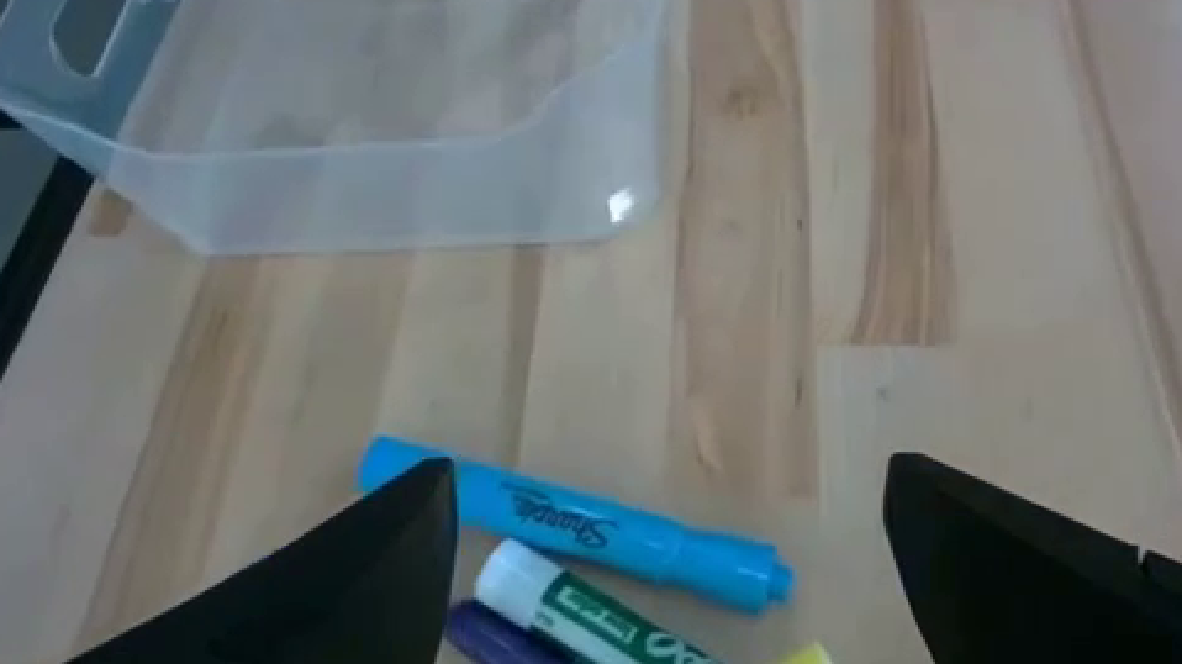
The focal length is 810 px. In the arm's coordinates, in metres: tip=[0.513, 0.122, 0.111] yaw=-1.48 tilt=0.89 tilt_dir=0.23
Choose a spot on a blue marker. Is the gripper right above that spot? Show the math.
Blue marker: at (573, 524)
Where the gripper would land: (735, 649)
Error right in the picture ~ -0.039 m
Error up in the picture ~ 0.029 m
Picture right, in the arm's axes = (cos(yaw), sin(yaw)) = (cos(-1.48), sin(-1.48)) = (0.091, -0.996)
Picture up, in the arm's axes = (-sin(yaw), cos(yaw)) = (0.996, 0.091)
Move = error right * picture right + error up * picture up = -0.039 * (0.091, -0.996) + 0.029 * (0.996, 0.091) = (0.025, 0.041) m
New position = tip + move = (0.513, 0.122) + (0.025, 0.041) = (0.538, 0.163) m
Distance to move = sqrt(0.025**2 + 0.041**2) = 0.048 m
Lined up (within 0.02 m)? 0.048 >= 0.02, so no
